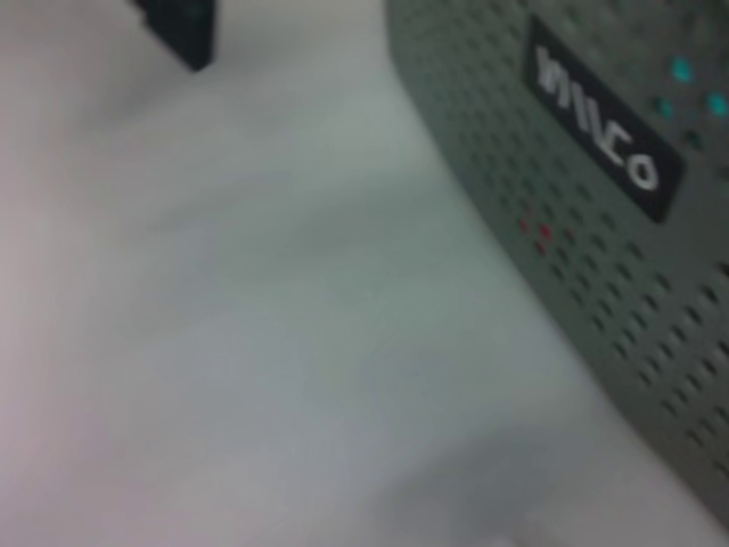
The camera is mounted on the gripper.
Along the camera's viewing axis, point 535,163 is 19.7 centimeters out.
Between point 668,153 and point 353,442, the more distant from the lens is point 353,442.
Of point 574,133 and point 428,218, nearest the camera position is point 574,133.
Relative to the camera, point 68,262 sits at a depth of 28.1 centimeters.
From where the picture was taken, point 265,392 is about 24.6 centimeters away.
